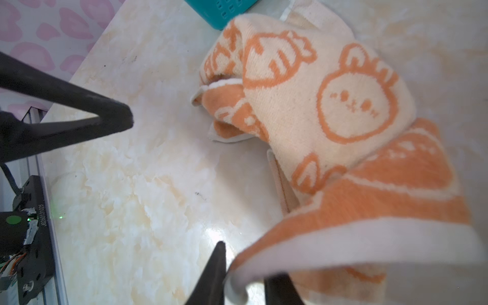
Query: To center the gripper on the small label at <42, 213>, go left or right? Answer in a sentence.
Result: With respect to the fingers, the small label at <42, 213> is located on the left.
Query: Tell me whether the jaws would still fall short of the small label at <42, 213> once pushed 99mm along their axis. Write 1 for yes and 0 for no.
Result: 1
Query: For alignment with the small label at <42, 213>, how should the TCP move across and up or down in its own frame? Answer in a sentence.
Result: To line the gripper up with the small label at <42, 213> in its own frame, it should move 339mm left and 131mm down.
